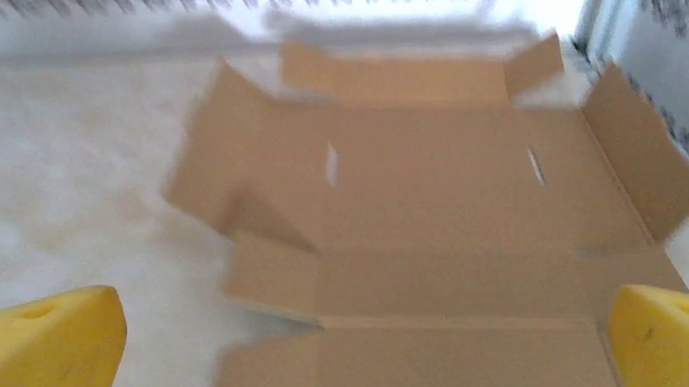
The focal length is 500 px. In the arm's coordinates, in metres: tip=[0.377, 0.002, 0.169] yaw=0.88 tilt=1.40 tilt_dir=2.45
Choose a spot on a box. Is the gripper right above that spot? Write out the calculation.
Box: pixel (458, 231)
Going straight down, the gripper lands: below the picture
Offset right in the picture: about 0.057 m
Offset up in the picture: about 0.154 m
Picture right, in the arm's axes = (cos(yaw), sin(yaw)) = (cos(0.88), sin(0.88)) = (0.637, 0.771)
Picture up, in the arm's axes = (-sin(yaw), cos(yaw)) = (-0.771, 0.637)
Move = offset right * picture right + offset up * picture up = 0.057 * (0.637, 0.771) + 0.154 * (-0.771, 0.637) = (-0.082, 0.142) m
Goal = tip + move = (0.377, 0.002) + (-0.082, 0.142) = (0.295, 0.144) m
Distance to move = sqrt((-0.082)^2 + 0.142^2) = 0.164 m
Lined up (within 0.02 m)? 0.164 >= 0.02, so no
